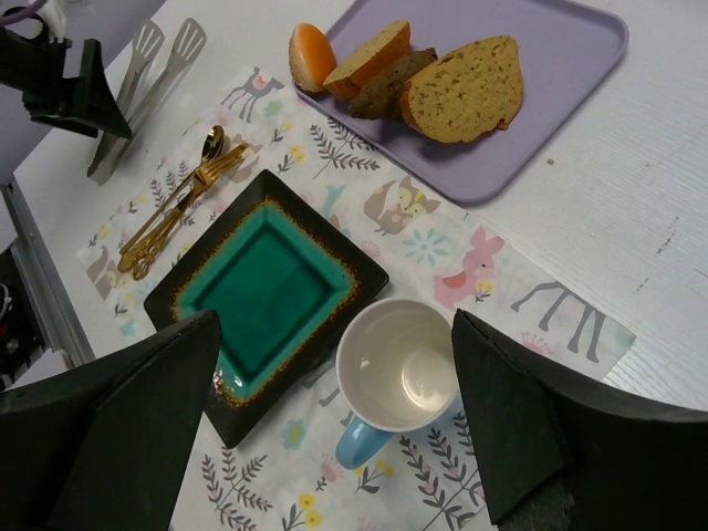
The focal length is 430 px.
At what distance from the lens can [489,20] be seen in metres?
0.45

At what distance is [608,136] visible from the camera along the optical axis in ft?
1.19

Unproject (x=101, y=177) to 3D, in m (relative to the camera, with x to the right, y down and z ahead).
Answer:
(-0.371, -0.139, 0.630)

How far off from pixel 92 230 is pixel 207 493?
0.40m

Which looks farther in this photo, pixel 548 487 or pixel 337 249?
pixel 337 249

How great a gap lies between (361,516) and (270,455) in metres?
0.10

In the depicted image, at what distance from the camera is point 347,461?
10.67 inches

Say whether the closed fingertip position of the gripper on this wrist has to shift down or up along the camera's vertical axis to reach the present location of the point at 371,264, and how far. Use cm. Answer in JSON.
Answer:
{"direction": "up", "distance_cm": 2.3}

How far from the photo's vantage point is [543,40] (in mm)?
416

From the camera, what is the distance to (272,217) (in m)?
0.46

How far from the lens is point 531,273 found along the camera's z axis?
0.35 m

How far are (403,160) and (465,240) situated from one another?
0.11m

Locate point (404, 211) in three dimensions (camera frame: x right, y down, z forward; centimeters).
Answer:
(4.8, -5.8, 41.6)

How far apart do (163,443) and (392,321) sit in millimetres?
197

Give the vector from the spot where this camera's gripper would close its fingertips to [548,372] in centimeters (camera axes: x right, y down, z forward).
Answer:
(4.8, 0.5, -5.6)

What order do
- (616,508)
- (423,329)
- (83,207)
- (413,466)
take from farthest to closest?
(83,207) → (413,466) → (423,329) → (616,508)

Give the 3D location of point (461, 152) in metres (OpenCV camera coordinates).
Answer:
(0.102, -0.114, 0.411)

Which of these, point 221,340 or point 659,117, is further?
point 221,340

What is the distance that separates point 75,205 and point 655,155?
720 millimetres

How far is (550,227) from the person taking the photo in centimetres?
35.8

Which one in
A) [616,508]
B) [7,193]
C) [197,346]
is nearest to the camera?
[616,508]

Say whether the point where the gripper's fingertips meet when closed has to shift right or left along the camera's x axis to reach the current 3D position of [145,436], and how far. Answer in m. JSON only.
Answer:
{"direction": "left", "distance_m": 0.039}

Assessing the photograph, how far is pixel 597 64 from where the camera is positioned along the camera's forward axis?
0.39 metres

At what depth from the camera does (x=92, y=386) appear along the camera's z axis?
79 millimetres

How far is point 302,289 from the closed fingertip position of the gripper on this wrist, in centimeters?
27.5

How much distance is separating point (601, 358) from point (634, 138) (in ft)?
0.61
